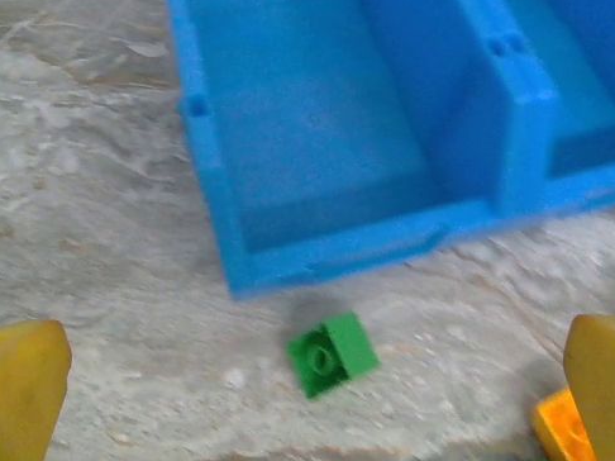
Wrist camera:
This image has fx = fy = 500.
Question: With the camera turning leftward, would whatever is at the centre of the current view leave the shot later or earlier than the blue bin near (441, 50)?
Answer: later

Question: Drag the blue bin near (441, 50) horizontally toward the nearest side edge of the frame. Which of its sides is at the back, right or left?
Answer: left

